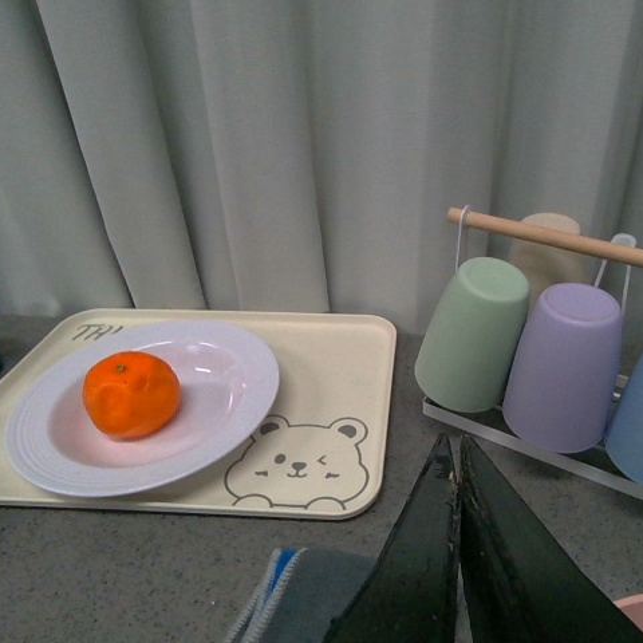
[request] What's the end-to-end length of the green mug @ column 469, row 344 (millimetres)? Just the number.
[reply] 121
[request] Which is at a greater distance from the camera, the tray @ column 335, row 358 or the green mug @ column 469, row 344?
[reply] tray
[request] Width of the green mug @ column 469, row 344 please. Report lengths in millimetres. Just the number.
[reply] 66
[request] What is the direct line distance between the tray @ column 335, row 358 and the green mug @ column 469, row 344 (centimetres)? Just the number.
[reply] 21.9
